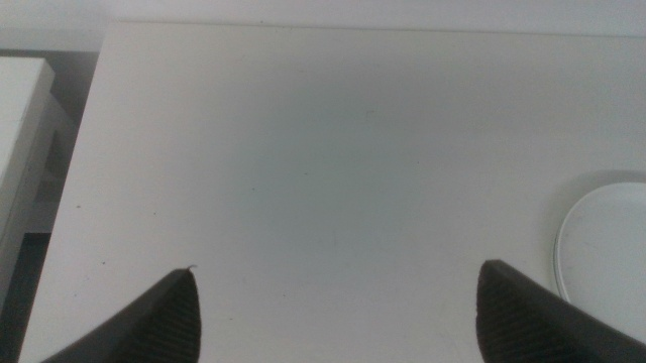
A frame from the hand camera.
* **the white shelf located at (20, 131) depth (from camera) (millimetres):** 461
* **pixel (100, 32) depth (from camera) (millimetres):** 541
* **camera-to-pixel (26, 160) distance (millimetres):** 468
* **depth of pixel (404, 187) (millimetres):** 455
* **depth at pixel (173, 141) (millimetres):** 464
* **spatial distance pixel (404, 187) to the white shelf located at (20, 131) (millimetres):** 389
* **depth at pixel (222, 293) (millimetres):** 393
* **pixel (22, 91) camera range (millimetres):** 483
